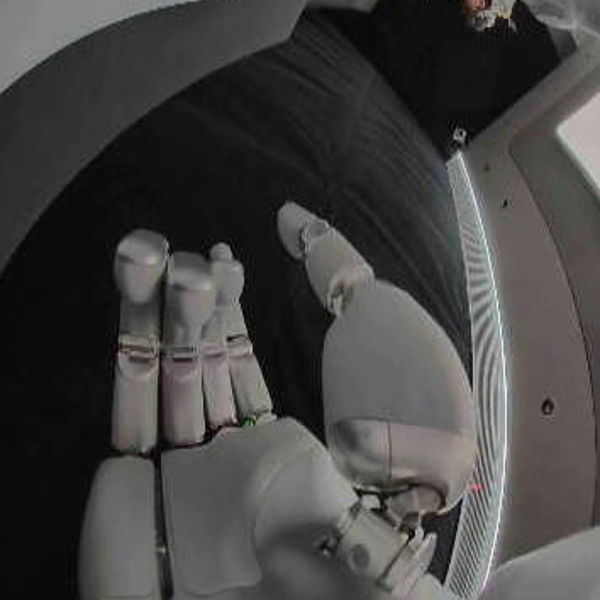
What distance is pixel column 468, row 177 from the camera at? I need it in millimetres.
2294
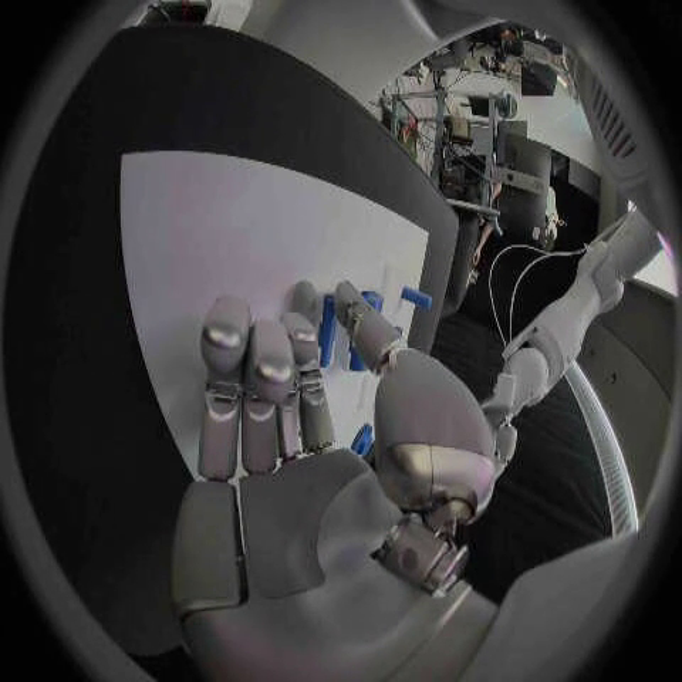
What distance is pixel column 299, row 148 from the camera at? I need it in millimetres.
97
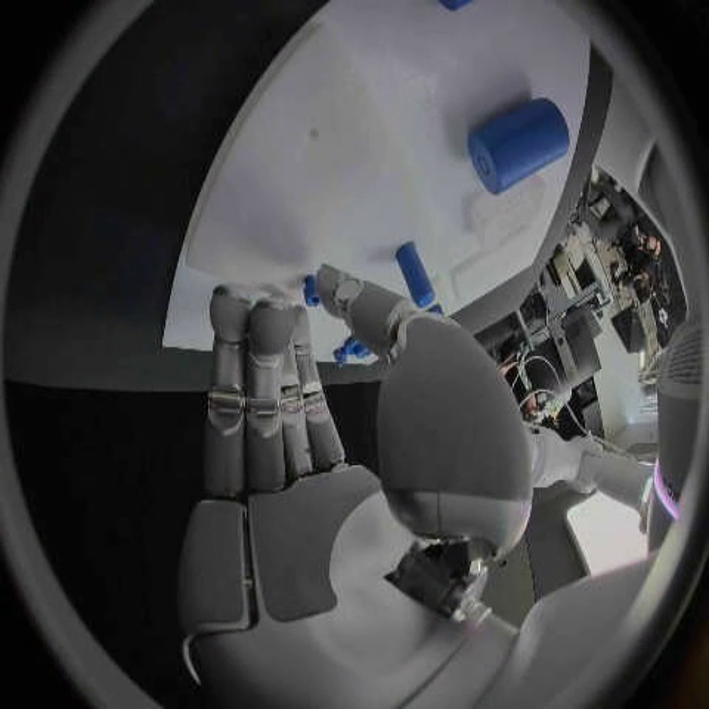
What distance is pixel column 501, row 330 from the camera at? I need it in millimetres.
1191
